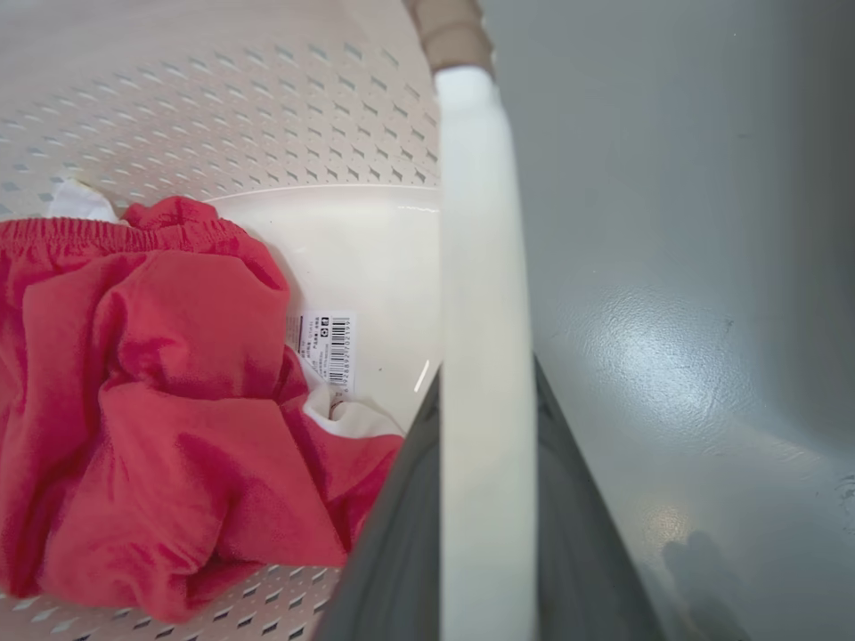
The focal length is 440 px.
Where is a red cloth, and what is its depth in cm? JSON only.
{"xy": [148, 477], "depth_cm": 14.4}
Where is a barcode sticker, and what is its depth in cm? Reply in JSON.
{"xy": [318, 330], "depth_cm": 22.6}
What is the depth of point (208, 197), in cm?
21.3
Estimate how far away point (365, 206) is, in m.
0.221
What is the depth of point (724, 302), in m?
0.195
